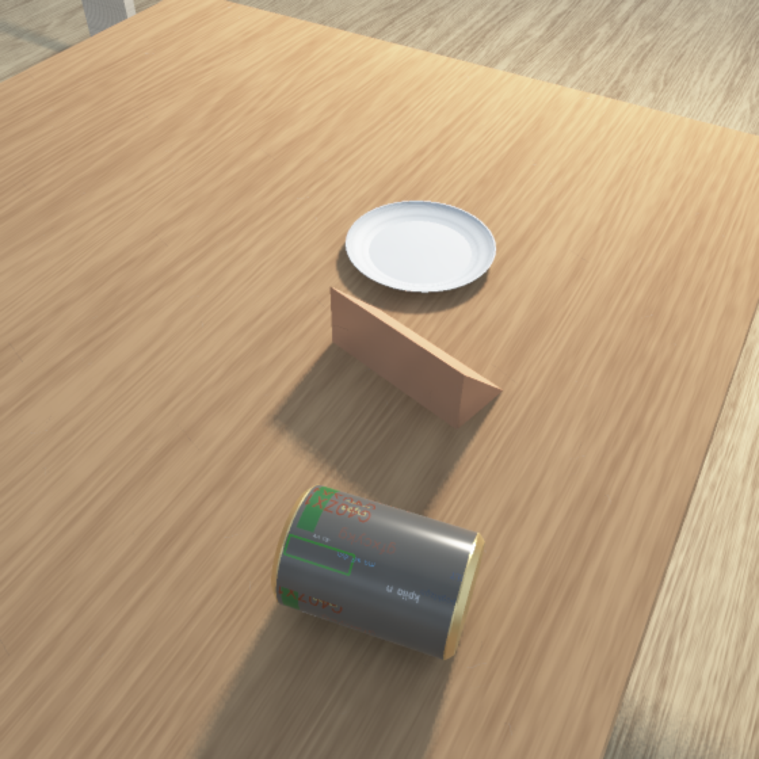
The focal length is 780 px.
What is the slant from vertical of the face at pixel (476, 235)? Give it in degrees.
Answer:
68 deg
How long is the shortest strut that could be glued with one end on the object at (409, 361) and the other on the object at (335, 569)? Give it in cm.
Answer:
11 centimetres
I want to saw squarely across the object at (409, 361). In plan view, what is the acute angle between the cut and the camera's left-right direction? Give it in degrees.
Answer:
47 deg
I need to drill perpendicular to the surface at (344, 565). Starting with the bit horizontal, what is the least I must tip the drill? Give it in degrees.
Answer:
55 deg
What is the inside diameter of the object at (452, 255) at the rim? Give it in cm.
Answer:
14 centimetres
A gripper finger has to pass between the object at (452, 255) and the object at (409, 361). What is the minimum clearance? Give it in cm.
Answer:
2 centimetres
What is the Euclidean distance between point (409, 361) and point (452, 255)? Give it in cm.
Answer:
18 centimetres
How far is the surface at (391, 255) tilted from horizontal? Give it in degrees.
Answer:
0 deg
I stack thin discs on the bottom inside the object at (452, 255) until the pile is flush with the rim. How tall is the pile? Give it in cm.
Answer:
1 centimetre
